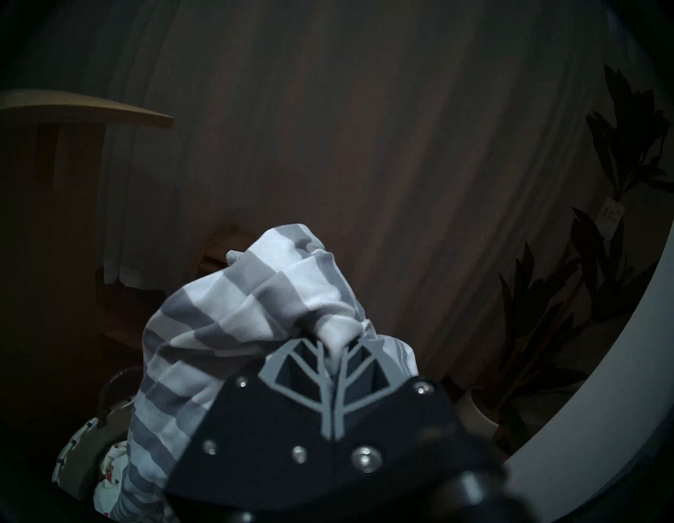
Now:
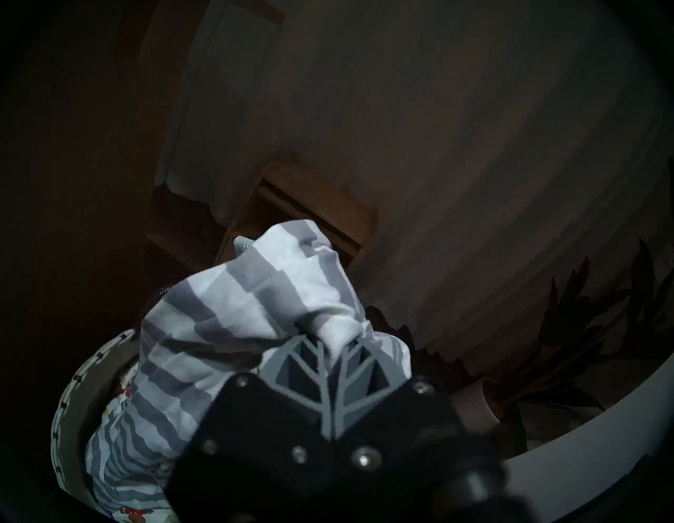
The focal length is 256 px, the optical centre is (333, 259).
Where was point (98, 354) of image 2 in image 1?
[72, 442]
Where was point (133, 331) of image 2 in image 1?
[96, 419]
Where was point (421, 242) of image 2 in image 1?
[370, 275]
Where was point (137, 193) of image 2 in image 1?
[80, 296]
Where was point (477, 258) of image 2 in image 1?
[426, 276]
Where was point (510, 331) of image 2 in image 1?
[483, 334]
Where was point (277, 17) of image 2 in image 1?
[163, 123]
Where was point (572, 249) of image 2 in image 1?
[510, 241]
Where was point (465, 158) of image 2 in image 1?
[384, 192]
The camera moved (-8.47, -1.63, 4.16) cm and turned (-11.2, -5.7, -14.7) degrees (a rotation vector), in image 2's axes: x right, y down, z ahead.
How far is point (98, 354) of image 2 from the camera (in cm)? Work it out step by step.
In image 1: (72, 442)
Lens distortion: too large to triangulate
Estimated depth ≈ 26.0 cm
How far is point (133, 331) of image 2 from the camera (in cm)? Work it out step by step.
In image 1: (96, 419)
Lens distortion: too large to triangulate
Estimated depth ≈ 32.2 cm
